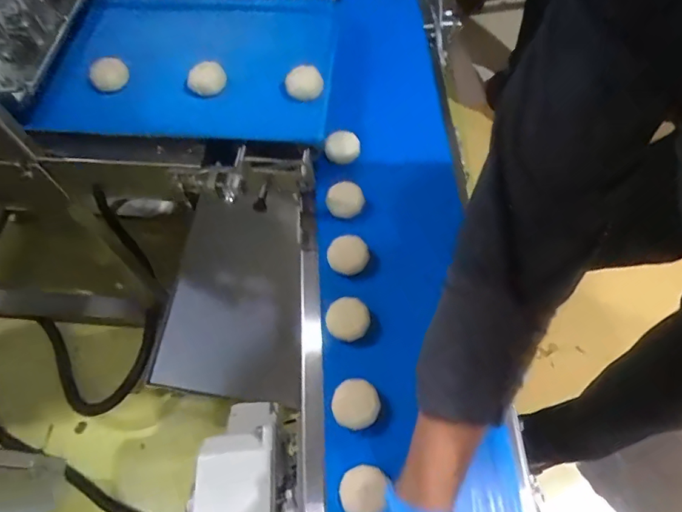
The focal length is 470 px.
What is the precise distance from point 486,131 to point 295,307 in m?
0.681

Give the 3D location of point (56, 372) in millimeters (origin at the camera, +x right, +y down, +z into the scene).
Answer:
(-756, 308, 1262)

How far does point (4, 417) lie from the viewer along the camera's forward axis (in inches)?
48.19

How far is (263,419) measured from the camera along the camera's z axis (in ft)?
2.529

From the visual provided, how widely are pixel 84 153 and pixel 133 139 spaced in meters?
0.069

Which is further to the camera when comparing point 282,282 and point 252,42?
point 282,282

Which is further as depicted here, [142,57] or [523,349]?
[142,57]

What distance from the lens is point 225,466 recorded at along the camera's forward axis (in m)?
0.594

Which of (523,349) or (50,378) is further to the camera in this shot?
(50,378)

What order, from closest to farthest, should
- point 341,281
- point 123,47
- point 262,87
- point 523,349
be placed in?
1. point 523,349
2. point 341,281
3. point 123,47
4. point 262,87

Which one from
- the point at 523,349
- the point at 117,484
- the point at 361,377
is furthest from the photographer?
the point at 117,484

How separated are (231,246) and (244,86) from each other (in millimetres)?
378

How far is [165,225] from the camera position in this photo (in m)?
1.377

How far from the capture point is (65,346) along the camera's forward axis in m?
1.304

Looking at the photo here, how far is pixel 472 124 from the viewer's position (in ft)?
3.998

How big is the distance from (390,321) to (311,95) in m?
0.327

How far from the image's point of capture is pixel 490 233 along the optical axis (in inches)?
13.84

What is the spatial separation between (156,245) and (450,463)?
4.021ft

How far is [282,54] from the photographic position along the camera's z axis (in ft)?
2.717

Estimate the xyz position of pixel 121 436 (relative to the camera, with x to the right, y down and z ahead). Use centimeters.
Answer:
(-53.9, 44.4, 116.6)

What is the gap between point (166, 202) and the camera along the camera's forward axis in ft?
4.406

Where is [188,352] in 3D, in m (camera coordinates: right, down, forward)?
(-0.346, 0.219, 1.071)

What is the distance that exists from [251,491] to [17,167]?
0.534 meters
